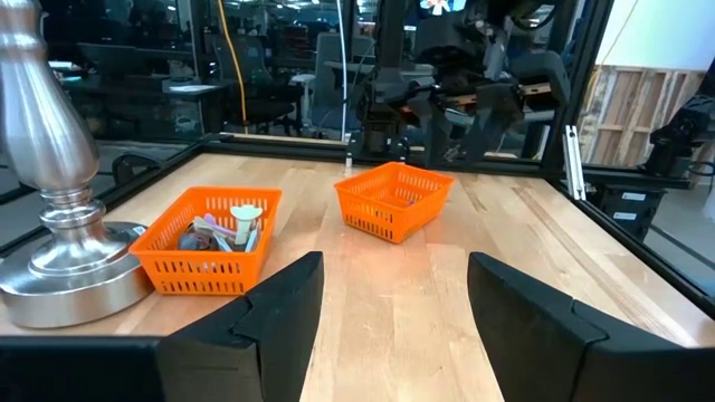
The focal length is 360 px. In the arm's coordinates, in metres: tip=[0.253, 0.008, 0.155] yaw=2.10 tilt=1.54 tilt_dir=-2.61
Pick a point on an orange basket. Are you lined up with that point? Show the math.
Orange basket: pixel (187, 273)
Going straight down, the gripper lands: below the picture
Error right in the picture ≈ -0.160 m
Error up in the picture ≈ 0.186 m
Picture right, in the arm's axes = (cos(yaw), sin(yaw)) = (cos(2.10), sin(2.10)) = (-0.505, 0.863)
Picture up, in the arm's axes = (-sin(yaw), cos(yaw)) = (-0.863, -0.505)
Move = error right · picture right + error up · picture up = -0.160 · (-0.505, 0.863) + 0.186 · (-0.863, -0.505) = (-0.080, -0.232) m
Goal = tip + move = (0.253, 0.008) + (-0.080, -0.232) = (0.173, -0.224) m
Distance to move = √((-0.080)² + (-0.232)²) = 0.245 m
Lined up (within 0.02 m)? 0.245 ≥ 0.02, so no
